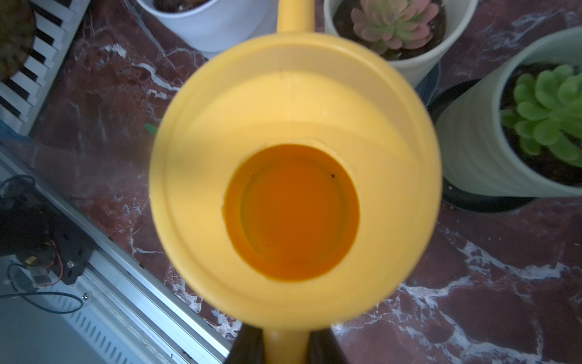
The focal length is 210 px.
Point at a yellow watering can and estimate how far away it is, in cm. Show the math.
Pixel: (298, 95)
Edge pixels: (192, 76), (398, 284)
Span in pixels = sqrt((398 - 192)^2 + (284 - 76)^2) = 293 px
True span: about 8.5 cm
Distance = focal length * true span / span in pixels = 210 * 8.5 / 293 = 6.1 cm
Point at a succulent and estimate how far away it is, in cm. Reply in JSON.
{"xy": [391, 23], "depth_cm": 15.8}
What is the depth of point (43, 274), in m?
0.311
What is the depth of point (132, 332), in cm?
28.9
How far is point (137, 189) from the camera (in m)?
0.304
